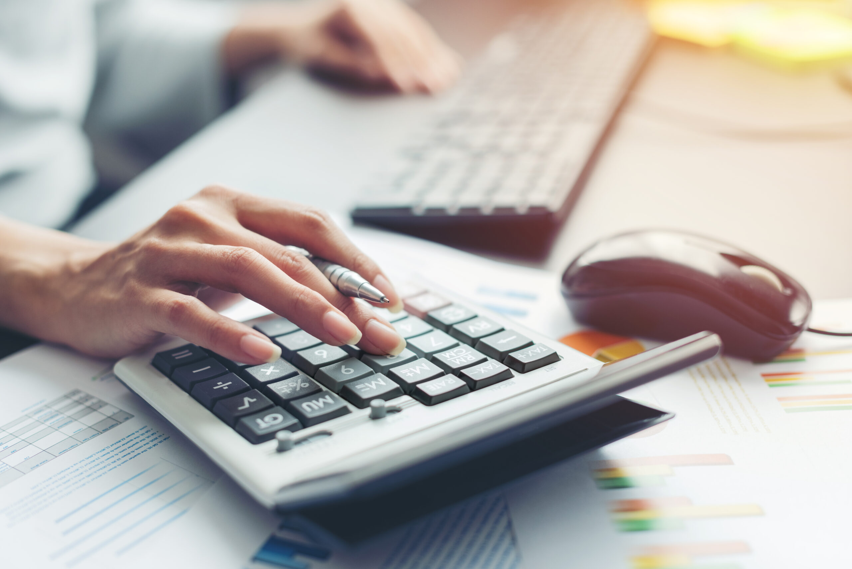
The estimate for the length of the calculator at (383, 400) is 175 mm.
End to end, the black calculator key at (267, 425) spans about 18 mm.
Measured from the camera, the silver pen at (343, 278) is 323 mm away.
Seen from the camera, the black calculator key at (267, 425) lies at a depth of 263 mm.
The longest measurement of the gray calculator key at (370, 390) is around 19 mm.
